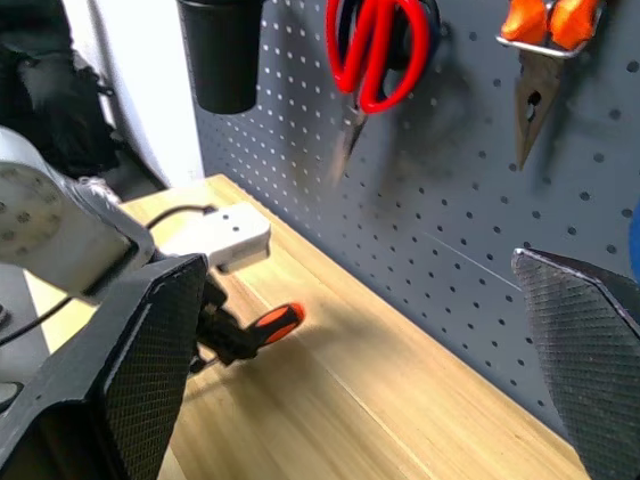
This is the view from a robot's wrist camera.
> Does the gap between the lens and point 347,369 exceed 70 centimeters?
No
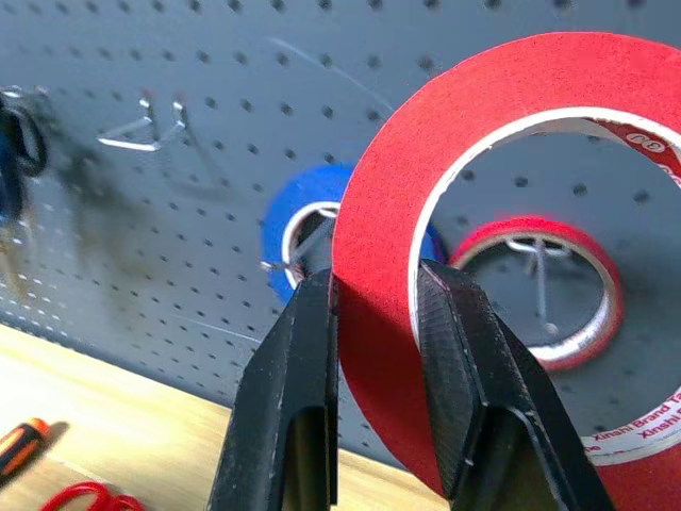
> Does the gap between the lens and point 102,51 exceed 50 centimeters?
No
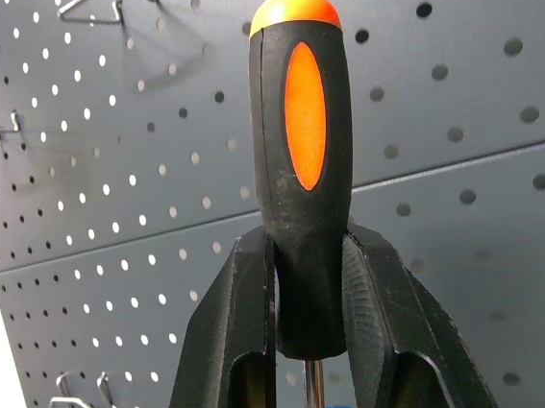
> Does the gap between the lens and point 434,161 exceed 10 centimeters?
Yes
